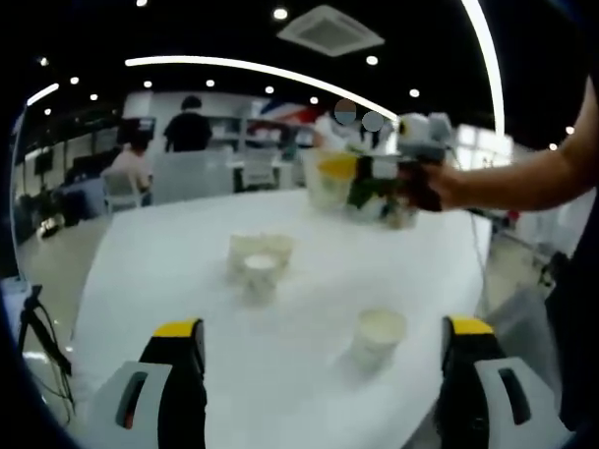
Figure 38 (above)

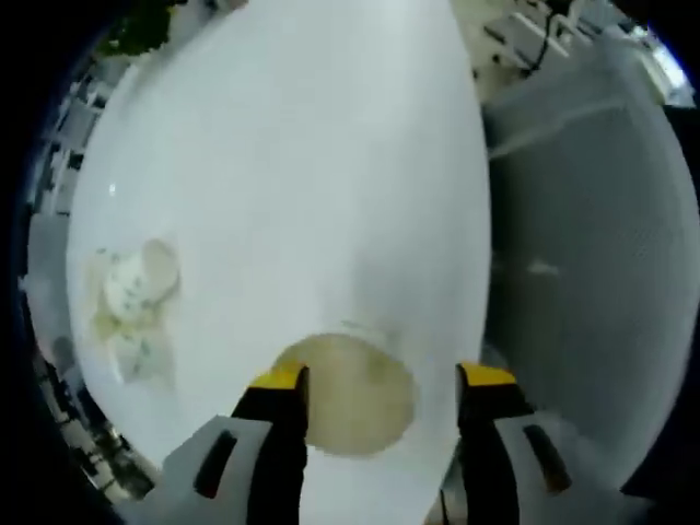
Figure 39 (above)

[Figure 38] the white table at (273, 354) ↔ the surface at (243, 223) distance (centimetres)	55.2
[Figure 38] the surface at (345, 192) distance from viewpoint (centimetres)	28.8
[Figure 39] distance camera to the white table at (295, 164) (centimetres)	17.6
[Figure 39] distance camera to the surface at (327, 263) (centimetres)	17.6
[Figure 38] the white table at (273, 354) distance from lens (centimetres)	26.8
